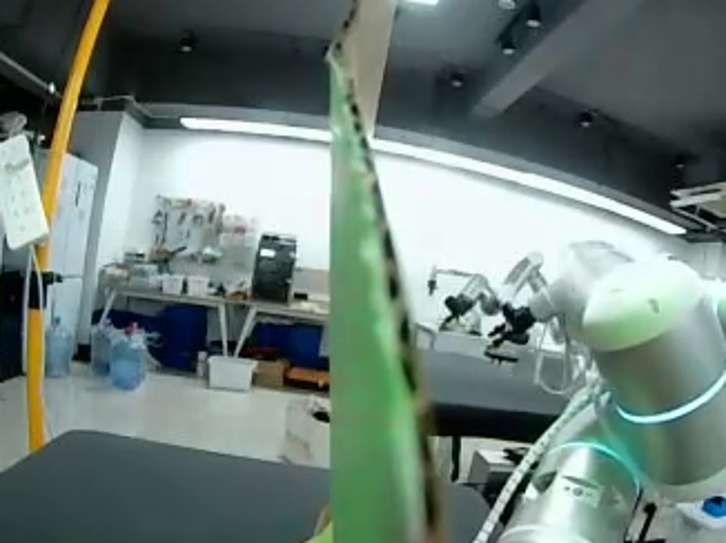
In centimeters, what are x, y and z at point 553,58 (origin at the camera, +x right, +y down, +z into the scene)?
(138.5, -164.0, 305.6)

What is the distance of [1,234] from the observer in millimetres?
2780

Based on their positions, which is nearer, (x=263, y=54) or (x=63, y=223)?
(x=63, y=223)

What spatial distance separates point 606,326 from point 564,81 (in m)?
4.415

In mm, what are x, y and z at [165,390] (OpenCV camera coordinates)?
(-1608, 922, 3499)

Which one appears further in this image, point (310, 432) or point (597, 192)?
point (597, 192)

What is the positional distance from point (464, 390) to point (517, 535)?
4.125 ft

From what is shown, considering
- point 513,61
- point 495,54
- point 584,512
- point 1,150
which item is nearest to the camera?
point 584,512

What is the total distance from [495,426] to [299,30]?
3958 mm

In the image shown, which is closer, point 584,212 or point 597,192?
point 597,192

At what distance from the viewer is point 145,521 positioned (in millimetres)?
423

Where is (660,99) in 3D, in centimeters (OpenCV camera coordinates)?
(272.8, -175.8, 357.0)

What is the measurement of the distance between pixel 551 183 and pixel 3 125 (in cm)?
536.7

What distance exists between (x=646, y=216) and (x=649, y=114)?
1610 mm

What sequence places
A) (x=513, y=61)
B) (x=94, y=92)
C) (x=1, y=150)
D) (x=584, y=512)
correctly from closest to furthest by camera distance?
(x=584, y=512) → (x=1, y=150) → (x=513, y=61) → (x=94, y=92)

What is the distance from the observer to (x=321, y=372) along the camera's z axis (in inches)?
169.18

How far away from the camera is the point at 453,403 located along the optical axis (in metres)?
1.290

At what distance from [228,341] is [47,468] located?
3.945 metres

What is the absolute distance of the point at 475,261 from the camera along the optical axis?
5028 millimetres

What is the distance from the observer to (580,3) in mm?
2310

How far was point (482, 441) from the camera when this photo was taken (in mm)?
2306

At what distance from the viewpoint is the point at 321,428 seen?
2.301m

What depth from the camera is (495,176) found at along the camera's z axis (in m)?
5.176
